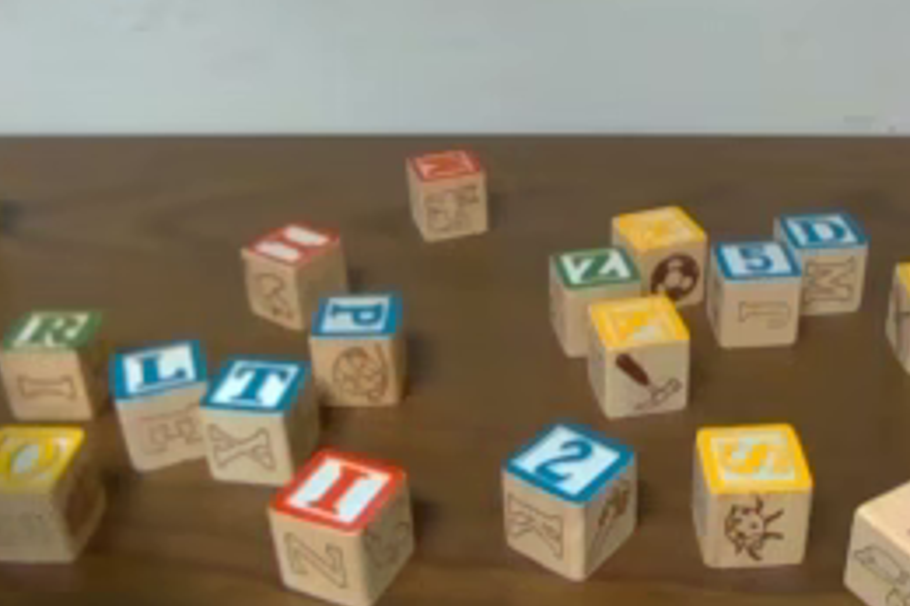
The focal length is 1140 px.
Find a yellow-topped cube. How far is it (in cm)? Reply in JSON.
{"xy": [750, 478], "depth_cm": 32.1}
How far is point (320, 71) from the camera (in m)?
0.61
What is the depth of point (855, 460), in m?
0.37
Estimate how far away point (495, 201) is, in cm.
54.3
